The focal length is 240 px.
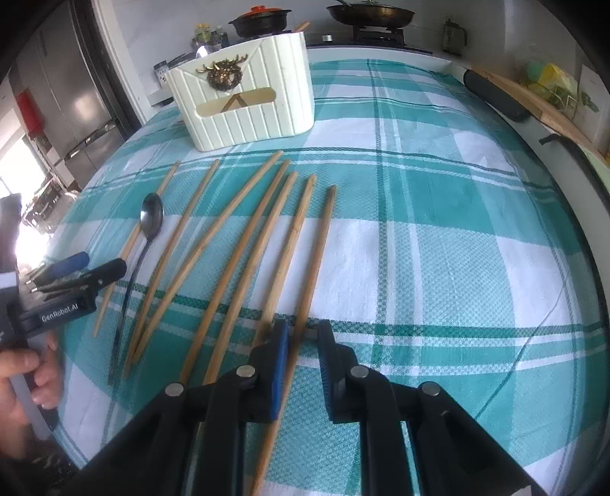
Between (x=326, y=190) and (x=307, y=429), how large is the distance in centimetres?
16.8

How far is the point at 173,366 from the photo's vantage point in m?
0.12

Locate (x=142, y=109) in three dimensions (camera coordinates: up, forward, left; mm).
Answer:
(576, 575, 592)

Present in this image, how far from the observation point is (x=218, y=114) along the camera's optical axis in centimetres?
21.6

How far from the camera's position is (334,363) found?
0.260ft

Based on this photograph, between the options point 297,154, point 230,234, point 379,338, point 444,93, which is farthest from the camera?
point 444,93

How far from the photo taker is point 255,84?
185 mm

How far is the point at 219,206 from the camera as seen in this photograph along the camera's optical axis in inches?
7.67

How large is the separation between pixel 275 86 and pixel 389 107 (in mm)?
173

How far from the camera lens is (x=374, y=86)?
32.3cm

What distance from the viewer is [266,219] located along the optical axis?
175 millimetres

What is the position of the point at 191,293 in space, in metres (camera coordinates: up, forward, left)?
(-0.021, 0.151, 0.077)

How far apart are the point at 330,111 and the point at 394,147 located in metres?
0.12

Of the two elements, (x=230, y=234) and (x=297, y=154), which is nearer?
(x=230, y=234)

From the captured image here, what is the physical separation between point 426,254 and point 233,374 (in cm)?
13.3

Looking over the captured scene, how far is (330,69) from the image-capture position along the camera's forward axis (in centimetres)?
42.4

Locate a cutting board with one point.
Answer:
(534,99)

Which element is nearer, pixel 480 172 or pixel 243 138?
pixel 480 172
